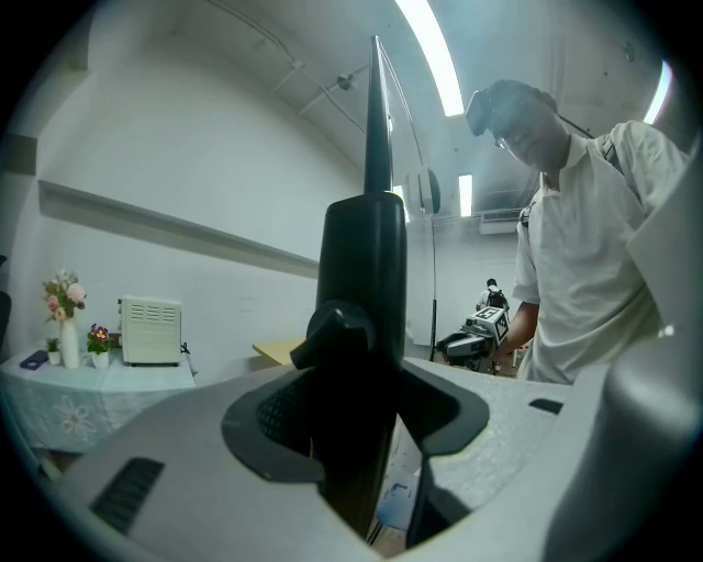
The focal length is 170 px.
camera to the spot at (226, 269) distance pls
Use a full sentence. The estimated depth of the spot at (226, 269) from the camera is 1.03 meters.
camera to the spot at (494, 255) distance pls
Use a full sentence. The estimated depth of the spot at (494, 255) from the camera is 3.38 meters.
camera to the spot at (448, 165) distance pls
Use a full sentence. The estimated depth of the spot at (448, 165) from the camera is 2.29 meters.
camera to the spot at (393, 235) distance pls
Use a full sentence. The estimated depth of the spot at (393, 235) from the camera is 0.08 meters.
